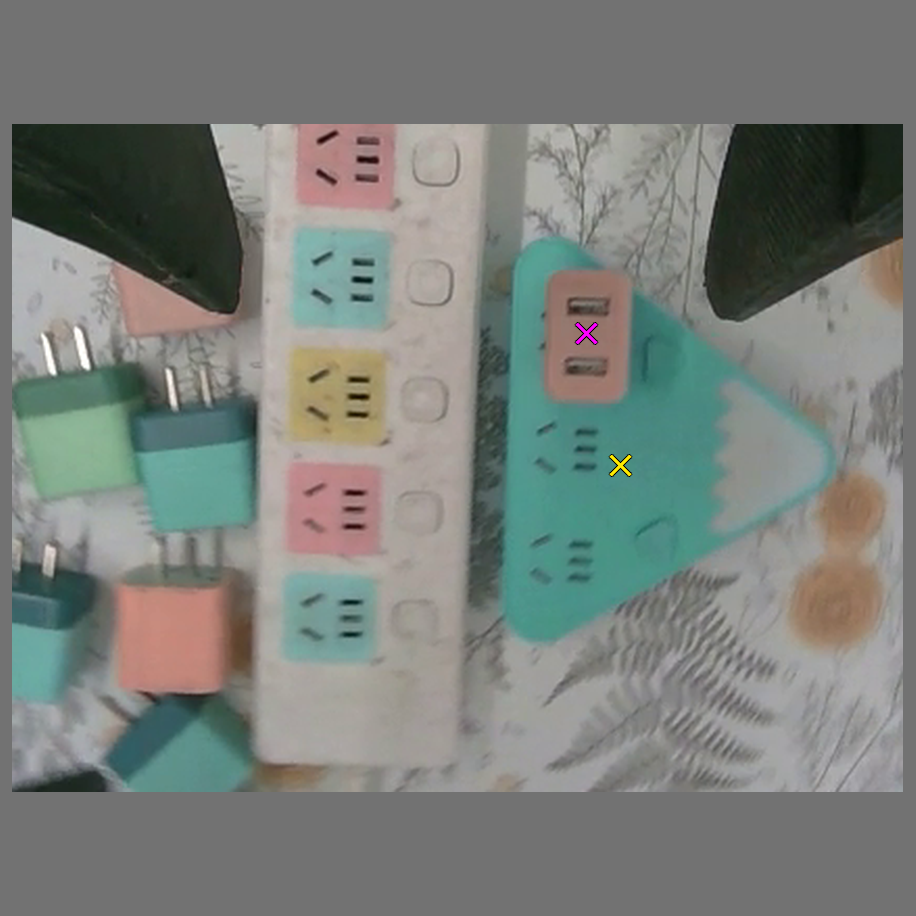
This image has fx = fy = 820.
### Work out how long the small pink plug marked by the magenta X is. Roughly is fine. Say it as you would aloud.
Four centimetres

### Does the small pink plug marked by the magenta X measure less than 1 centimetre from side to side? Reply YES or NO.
NO

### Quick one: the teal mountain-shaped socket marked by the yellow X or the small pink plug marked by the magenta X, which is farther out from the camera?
The teal mountain-shaped socket

